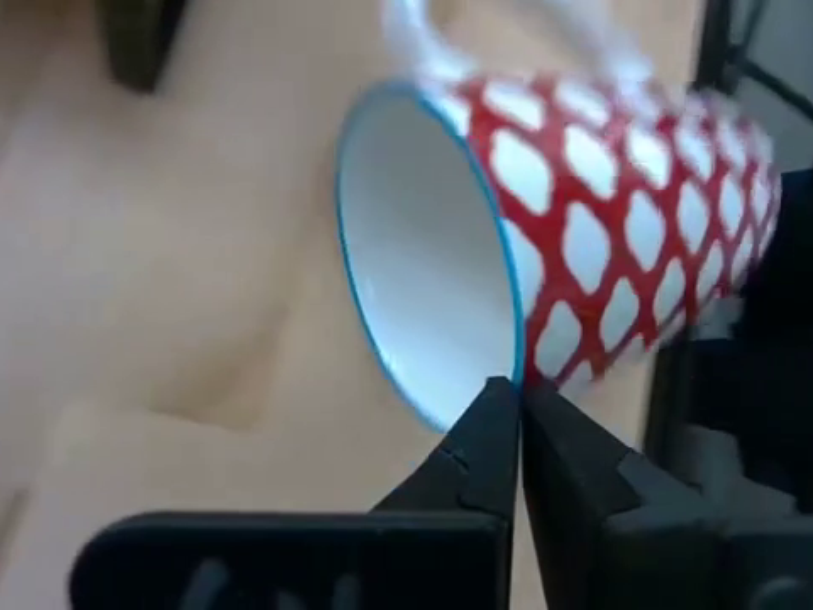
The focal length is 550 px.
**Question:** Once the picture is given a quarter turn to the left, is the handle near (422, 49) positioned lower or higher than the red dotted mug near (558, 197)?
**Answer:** Lower.

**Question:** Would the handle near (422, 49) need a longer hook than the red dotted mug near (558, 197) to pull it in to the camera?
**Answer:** Yes.

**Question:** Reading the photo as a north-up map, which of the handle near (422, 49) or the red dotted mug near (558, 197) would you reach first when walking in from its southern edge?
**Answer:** The red dotted mug.

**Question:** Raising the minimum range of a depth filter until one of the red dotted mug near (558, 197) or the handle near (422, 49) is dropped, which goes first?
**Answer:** The red dotted mug.

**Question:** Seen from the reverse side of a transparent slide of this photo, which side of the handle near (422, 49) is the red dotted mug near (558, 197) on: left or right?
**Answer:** Left.

